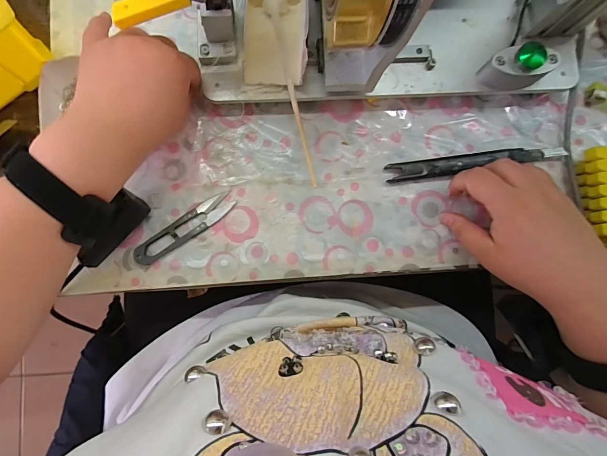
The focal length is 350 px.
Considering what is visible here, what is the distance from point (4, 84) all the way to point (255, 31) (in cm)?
23.1

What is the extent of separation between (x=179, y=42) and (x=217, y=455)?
35.0cm

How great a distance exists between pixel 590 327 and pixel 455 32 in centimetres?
27.2

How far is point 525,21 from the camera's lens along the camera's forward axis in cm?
33.6

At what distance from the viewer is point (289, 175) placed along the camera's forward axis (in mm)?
329

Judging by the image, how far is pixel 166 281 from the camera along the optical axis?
0.308 meters

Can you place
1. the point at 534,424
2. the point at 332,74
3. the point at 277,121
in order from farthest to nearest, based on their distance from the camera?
the point at 277,121 → the point at 332,74 → the point at 534,424

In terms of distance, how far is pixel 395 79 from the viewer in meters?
0.326

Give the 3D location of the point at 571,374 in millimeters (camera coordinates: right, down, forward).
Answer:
(194, 107, 271)

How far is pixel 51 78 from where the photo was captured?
0.297 meters

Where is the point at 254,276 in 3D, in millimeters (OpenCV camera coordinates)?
(-46, 45, 316)

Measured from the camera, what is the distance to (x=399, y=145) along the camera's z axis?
0.343 m

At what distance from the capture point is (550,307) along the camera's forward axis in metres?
0.278

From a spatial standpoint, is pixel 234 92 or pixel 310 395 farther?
pixel 234 92

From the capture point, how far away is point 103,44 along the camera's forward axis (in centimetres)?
24.2

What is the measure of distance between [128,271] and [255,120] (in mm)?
186

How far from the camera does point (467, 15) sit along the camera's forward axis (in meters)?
0.339

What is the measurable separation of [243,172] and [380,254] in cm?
15.1

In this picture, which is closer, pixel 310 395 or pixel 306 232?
pixel 310 395

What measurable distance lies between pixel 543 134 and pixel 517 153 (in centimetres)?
4.2

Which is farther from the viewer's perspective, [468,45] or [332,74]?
[468,45]

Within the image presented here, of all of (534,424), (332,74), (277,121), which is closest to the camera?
(534,424)

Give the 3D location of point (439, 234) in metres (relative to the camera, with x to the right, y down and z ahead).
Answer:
(0.125, 0.006, 0.336)
